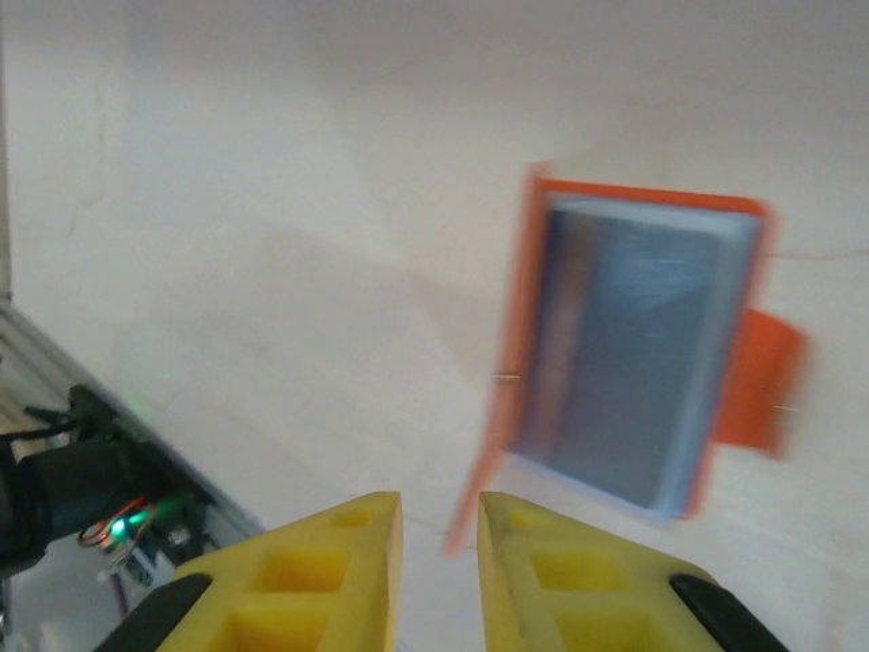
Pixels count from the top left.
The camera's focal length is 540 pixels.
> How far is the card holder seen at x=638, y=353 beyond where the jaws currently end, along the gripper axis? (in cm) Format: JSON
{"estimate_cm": 8.1}
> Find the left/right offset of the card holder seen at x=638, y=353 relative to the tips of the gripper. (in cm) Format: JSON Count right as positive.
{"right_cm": 6.5}
